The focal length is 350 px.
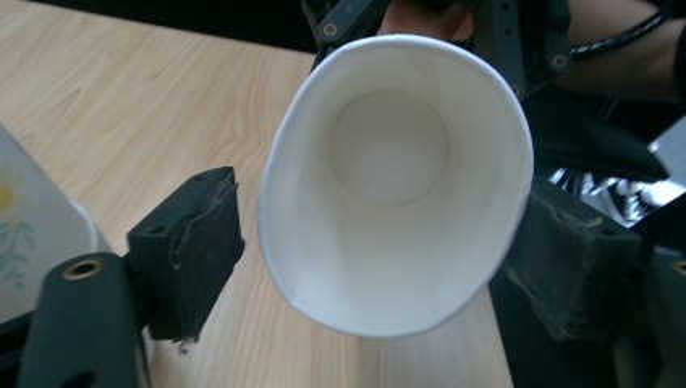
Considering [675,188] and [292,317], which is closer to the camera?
[292,317]

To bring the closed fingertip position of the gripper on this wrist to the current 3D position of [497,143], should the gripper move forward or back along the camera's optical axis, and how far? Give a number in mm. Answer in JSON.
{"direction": "back", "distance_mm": 22}

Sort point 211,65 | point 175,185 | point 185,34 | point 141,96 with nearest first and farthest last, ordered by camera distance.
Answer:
point 175,185, point 141,96, point 211,65, point 185,34

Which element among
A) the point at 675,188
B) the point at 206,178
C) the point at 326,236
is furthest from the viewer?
the point at 675,188

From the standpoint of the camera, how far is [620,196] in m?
1.146

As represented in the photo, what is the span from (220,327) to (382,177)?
15.0 cm

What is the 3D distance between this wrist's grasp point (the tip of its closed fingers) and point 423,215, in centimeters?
2.2

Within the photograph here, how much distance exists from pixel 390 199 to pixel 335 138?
3.2 cm

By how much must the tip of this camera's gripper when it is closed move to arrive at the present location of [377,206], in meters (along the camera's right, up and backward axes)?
(0.004, 0.002, -0.026)

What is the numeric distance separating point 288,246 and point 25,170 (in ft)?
0.270

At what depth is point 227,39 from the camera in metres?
0.505

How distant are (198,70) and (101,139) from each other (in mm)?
144

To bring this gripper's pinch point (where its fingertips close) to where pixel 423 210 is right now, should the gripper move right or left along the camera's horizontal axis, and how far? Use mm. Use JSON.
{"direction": "right", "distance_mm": 19}

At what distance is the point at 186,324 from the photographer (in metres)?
0.076

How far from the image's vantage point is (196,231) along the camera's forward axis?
0.077 meters

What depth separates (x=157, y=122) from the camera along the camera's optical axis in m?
0.332

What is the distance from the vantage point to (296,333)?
221 millimetres

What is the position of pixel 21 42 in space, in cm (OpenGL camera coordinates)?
(-34.4, 16.2, -37.5)

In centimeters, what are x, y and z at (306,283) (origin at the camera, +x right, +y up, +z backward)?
(-0.9, -2.5, -9.6)

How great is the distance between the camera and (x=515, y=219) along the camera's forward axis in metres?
0.084

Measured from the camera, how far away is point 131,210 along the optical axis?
261 millimetres

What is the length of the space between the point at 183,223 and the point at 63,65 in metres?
0.411

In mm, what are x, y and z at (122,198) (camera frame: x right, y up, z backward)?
(-168, -4, -267)

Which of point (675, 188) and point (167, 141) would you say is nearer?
point (167, 141)

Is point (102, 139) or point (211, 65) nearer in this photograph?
point (102, 139)

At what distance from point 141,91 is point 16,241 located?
309 millimetres

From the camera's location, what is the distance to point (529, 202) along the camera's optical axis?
8.4cm
